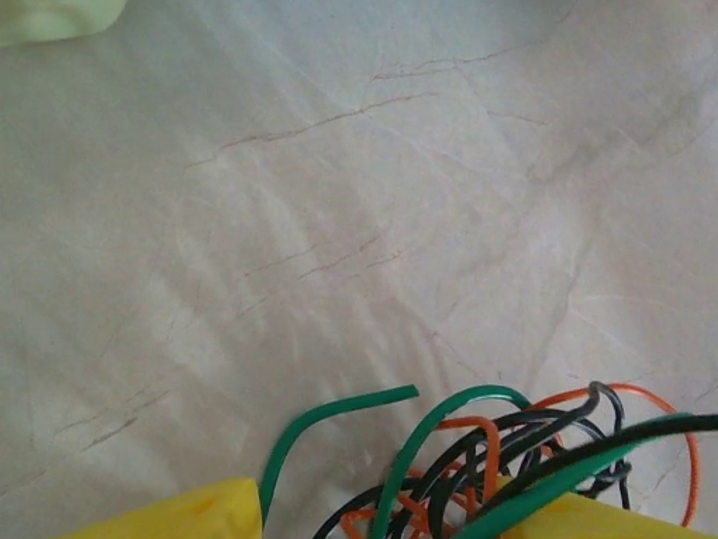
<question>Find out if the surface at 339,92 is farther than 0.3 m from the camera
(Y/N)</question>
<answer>N</answer>
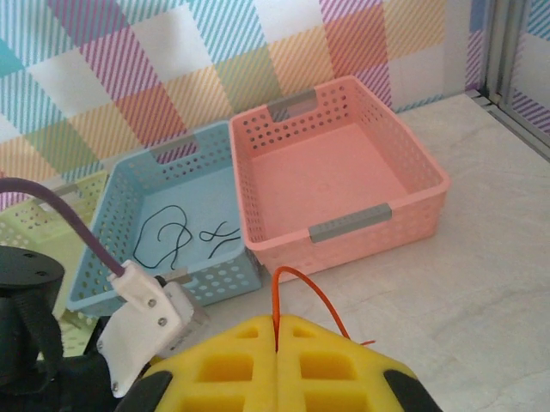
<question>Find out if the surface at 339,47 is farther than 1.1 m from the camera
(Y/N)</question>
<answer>N</answer>
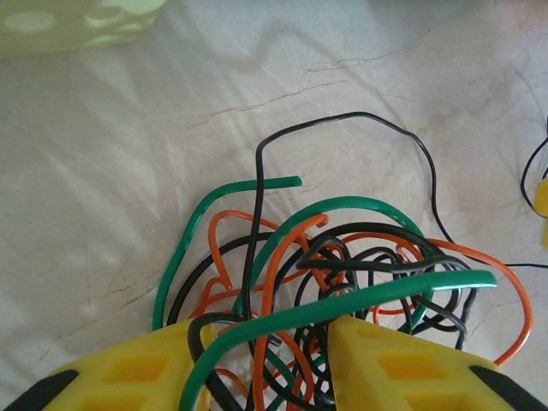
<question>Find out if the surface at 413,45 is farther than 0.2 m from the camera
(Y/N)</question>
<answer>N</answer>
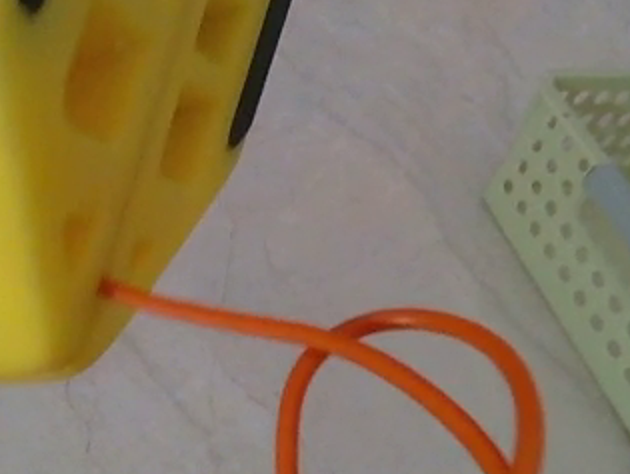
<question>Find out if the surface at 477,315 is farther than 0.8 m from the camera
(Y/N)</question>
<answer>N</answer>
